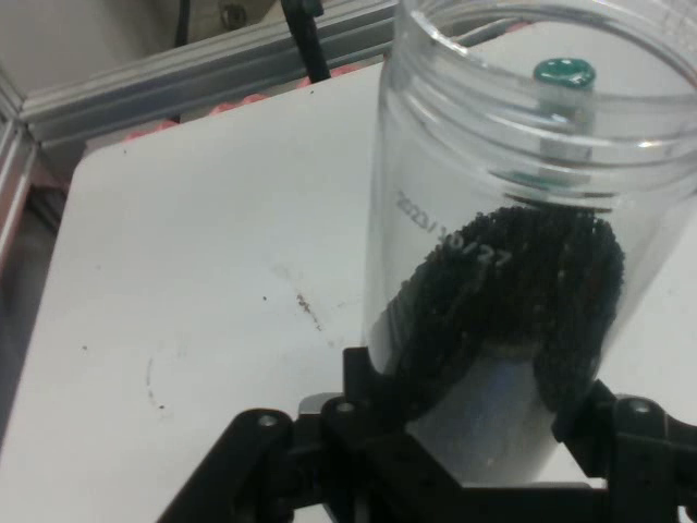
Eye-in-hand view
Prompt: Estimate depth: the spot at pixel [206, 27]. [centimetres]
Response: 207.2

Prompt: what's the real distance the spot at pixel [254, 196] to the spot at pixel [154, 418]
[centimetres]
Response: 20.7

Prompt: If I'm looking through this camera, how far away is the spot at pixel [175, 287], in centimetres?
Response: 50.6

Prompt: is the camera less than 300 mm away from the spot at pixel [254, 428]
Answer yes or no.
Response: Yes.

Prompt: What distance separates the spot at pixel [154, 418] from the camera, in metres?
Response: 0.427

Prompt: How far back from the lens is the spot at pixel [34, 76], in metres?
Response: 1.092

